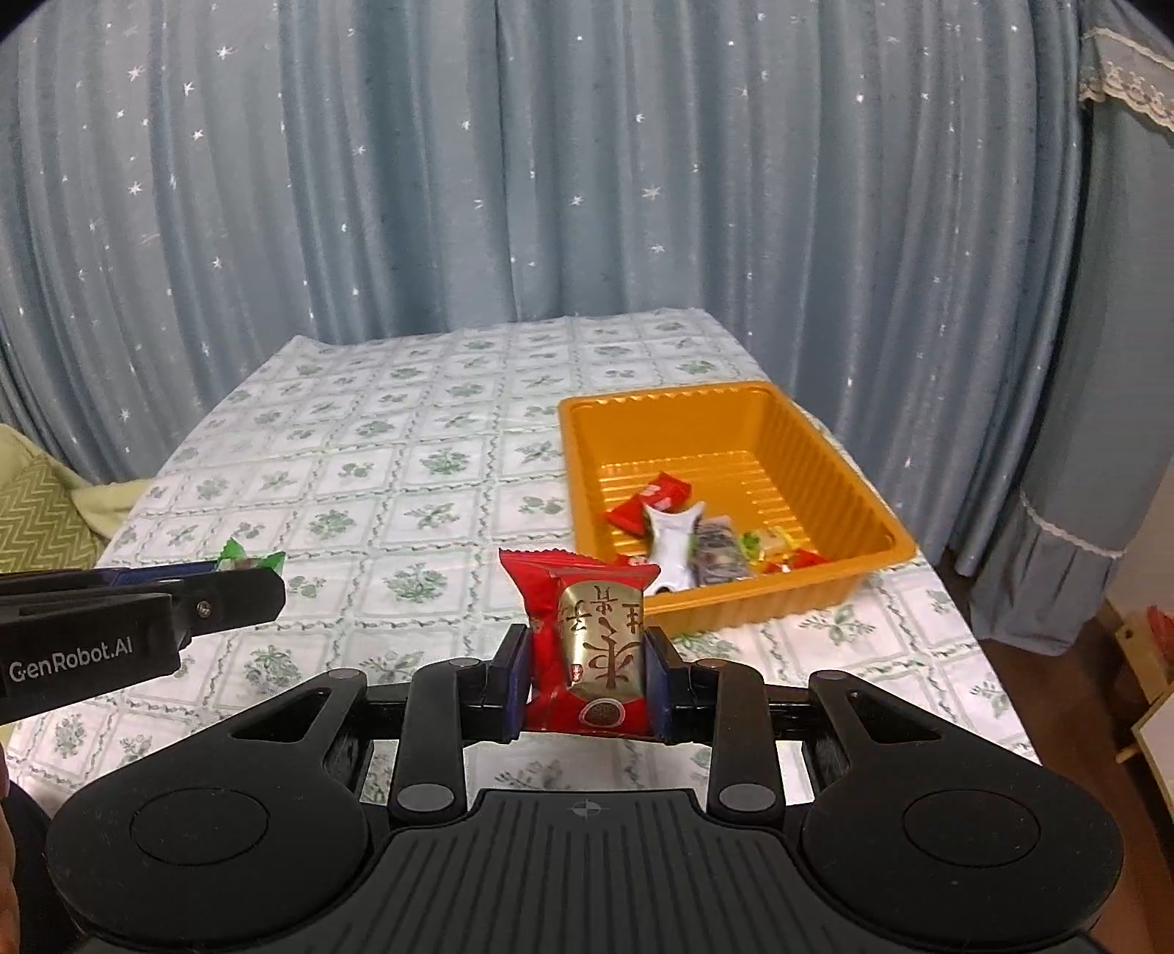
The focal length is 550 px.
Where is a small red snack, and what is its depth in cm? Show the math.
Pixel: (666, 492)
Opposite edges: (620, 528), (683, 481)
Apparent span = √((683 - 620)² + (528 - 481)²) = 79 px
Actual span ≈ 6.4 cm
Distance from the camera = focal length × actual span / apparent span = 550 × 6.4 / 79 = 44.6 cm
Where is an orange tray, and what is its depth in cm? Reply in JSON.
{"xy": [760, 465], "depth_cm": 51.1}
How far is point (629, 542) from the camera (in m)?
0.438
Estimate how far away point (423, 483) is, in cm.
52.7
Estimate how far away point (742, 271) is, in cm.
96.9
